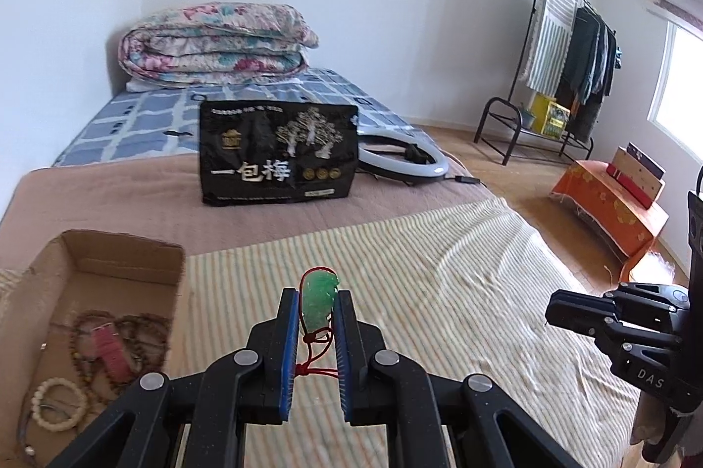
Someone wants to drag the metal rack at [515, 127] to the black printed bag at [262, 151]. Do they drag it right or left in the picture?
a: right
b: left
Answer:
b: left
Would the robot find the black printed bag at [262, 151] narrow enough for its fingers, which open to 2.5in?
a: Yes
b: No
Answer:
b: No
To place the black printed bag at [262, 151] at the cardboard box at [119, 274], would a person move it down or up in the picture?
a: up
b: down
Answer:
b: down
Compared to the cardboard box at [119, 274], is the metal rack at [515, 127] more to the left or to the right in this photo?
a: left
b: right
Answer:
b: right
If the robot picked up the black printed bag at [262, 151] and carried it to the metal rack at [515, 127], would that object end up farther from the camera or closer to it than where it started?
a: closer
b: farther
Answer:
b: farther
